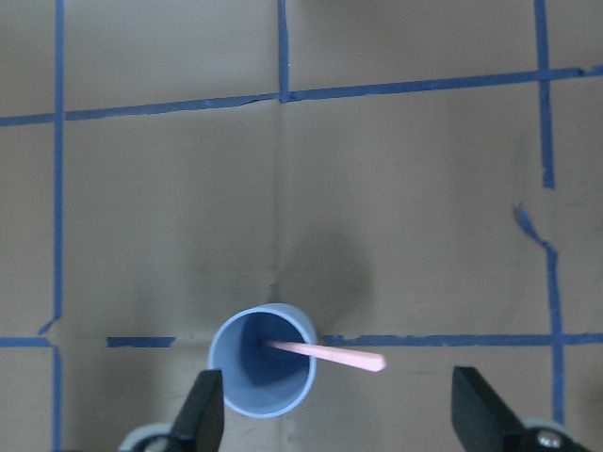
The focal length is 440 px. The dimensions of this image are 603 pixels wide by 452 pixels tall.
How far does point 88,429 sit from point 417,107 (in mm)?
454

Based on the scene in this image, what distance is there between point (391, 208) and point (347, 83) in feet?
0.428

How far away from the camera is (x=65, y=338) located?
440mm

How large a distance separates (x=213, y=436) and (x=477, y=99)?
1.267 feet

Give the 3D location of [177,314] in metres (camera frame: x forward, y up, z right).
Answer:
(0.430, -0.090, -0.128)

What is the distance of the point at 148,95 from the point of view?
445 millimetres

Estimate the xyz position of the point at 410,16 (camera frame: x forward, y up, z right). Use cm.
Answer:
(42.4, 20.2, 10.1)

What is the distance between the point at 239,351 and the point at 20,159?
12.20 inches

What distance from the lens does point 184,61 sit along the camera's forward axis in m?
0.444

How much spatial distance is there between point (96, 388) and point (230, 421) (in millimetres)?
140

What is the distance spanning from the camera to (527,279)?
1.311ft

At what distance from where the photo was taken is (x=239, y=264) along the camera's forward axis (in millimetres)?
426

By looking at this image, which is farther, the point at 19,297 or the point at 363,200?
the point at 19,297

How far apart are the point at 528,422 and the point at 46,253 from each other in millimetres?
494

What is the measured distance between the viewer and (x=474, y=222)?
40.7cm

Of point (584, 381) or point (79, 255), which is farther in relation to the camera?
point (79, 255)

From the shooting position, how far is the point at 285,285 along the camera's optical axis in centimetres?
42.1

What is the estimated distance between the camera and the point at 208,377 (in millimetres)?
140

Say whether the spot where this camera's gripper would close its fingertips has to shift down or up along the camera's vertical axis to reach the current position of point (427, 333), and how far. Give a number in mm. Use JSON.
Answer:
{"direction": "down", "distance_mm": 43}

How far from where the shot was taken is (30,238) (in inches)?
17.69

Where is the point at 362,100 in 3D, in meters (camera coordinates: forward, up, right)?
(0.424, 0.120, 0.054)

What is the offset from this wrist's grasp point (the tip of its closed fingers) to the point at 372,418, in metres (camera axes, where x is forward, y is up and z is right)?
(0.246, -0.122, 0.050)

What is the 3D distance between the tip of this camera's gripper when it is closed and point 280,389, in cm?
21.6

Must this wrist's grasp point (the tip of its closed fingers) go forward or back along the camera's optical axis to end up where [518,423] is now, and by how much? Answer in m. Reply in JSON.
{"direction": "back", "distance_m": 0.046}
